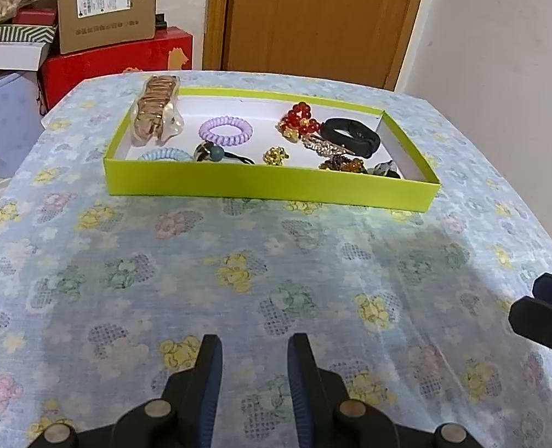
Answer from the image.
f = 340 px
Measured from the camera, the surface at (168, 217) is 23.6 cm away.
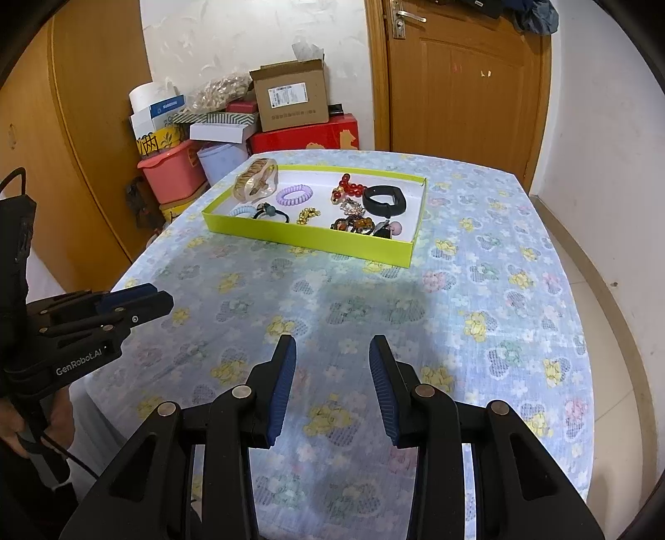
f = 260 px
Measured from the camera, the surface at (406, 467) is 13.0 cm away.
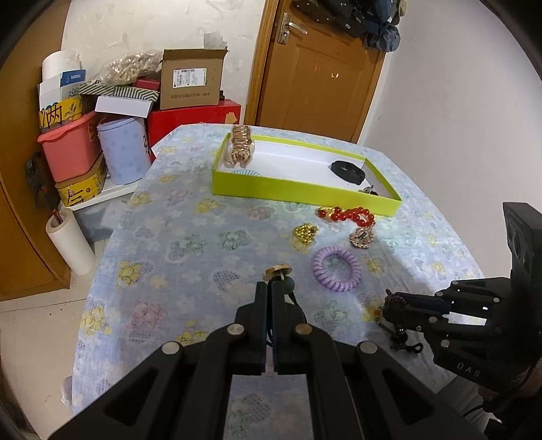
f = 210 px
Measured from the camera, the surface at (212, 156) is 34.2 cm away.
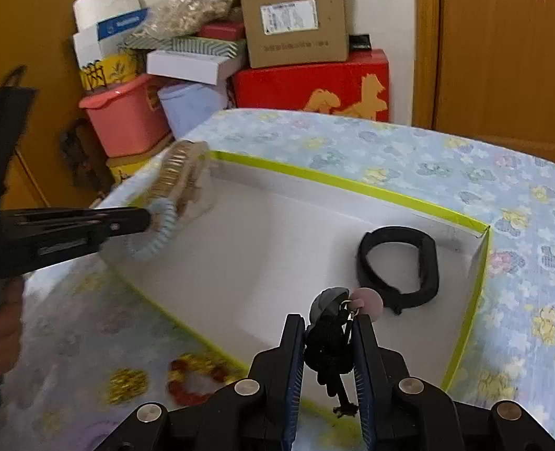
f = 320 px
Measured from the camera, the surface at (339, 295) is 12.0 cm away.
